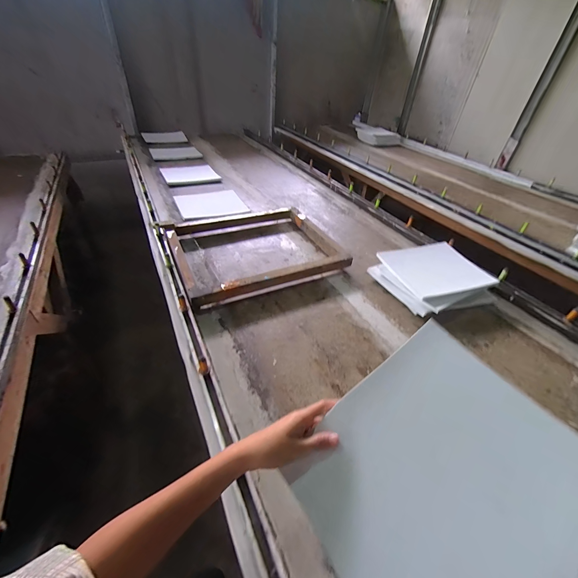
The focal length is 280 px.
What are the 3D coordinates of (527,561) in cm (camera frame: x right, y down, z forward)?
(21.2, 24.2, 24.9)

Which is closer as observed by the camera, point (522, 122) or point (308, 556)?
point (308, 556)

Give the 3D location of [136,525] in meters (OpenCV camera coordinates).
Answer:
(-0.156, 0.241, 0.286)

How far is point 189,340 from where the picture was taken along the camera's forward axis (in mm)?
608

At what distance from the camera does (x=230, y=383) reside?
22.67 inches

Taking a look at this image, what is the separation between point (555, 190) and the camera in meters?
1.64

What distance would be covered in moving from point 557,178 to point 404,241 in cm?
132.9

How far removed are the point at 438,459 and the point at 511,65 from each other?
279.7 cm

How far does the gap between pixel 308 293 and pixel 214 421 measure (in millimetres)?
433

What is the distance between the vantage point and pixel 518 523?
0.867 ft

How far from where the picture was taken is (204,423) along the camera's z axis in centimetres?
49.5

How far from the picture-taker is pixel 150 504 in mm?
305

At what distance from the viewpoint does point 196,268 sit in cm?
86.0

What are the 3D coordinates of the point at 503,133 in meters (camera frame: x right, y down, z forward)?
(1.585, -1.147, 2.069)

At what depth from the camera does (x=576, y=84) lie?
171.7 centimetres

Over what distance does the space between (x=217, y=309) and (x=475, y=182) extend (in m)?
1.86

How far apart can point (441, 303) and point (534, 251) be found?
68.2cm

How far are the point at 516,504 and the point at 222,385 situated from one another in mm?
463

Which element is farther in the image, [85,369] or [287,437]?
[85,369]

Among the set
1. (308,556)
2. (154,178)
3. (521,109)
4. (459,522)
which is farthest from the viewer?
(521,109)

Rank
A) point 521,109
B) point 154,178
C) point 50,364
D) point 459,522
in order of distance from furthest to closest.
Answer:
point 521,109 > point 154,178 > point 50,364 > point 459,522

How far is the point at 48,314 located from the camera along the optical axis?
896 mm

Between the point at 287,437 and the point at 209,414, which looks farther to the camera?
the point at 209,414
